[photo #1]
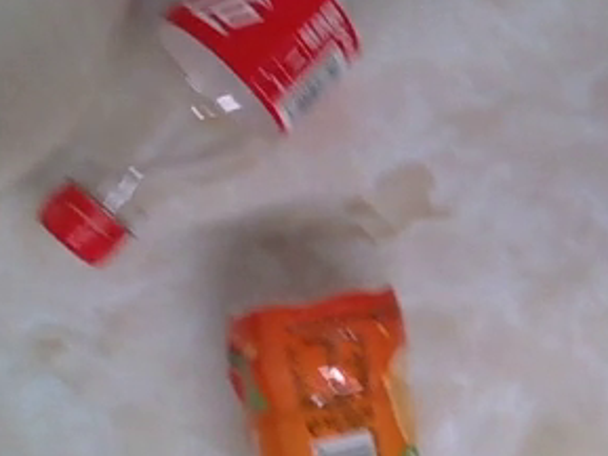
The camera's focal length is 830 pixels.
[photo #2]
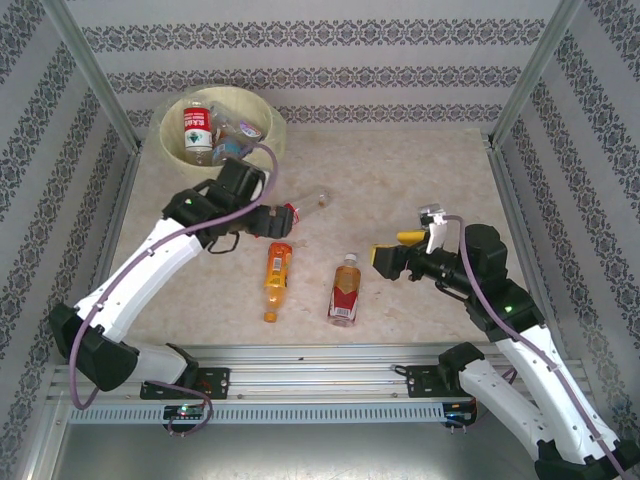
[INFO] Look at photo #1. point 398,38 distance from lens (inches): 13.8
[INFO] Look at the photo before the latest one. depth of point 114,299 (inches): 12.9
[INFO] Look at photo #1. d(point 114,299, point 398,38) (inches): 6.3
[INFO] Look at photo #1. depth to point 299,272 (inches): 13.1
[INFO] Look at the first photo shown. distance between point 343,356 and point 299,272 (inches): 2.8
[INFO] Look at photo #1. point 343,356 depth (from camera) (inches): 10.5
